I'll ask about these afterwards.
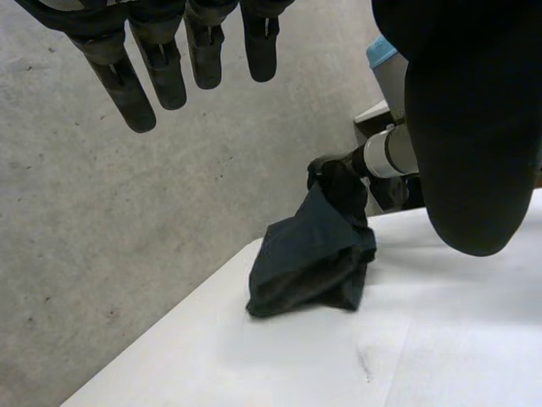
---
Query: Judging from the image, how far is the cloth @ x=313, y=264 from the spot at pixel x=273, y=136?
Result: 0.758 meters
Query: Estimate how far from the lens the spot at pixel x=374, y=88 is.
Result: 2.015 meters
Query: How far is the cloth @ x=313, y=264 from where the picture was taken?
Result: 0.488 meters
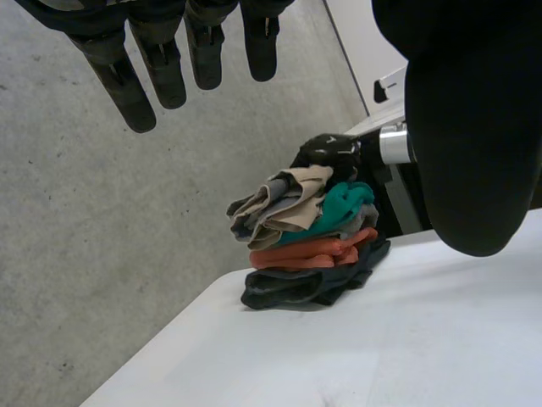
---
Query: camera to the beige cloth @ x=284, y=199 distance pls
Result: 0.517 meters
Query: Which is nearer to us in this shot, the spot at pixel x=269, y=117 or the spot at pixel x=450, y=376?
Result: The spot at pixel x=450, y=376
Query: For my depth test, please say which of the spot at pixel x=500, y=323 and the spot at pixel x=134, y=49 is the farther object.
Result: The spot at pixel x=134, y=49
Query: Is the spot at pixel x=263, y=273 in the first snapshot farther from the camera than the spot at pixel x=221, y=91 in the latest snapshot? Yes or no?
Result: No
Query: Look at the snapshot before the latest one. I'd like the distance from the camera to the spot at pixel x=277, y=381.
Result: 0.394 meters
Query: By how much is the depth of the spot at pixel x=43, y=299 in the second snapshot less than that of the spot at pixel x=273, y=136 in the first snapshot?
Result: 0.565 meters
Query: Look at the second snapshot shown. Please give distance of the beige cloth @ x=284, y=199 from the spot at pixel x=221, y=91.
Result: 0.803 meters
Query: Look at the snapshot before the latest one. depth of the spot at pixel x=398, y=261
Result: 0.529 meters
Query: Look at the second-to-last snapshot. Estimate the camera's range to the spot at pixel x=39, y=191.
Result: 0.603 meters
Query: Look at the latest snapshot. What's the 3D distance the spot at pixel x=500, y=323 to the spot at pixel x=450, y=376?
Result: 0.089 meters
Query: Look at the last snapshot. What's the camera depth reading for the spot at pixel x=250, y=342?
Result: 0.539 meters
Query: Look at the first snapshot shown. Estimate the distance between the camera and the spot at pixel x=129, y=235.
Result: 0.716 meters
